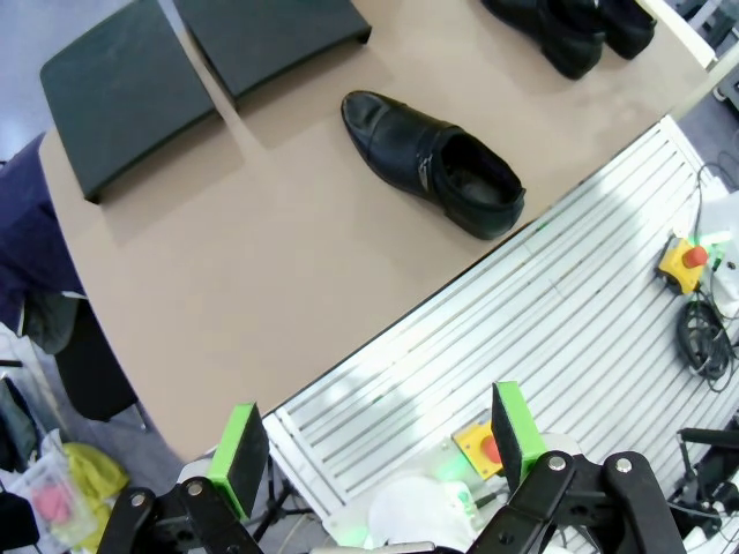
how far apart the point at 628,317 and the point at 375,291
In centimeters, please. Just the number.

48.2

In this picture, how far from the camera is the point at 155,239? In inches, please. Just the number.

20.1

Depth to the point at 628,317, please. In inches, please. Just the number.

25.8

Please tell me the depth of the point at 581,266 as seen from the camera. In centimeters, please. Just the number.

66.7

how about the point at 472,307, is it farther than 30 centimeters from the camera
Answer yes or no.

Yes.

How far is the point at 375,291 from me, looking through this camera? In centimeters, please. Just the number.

51.1

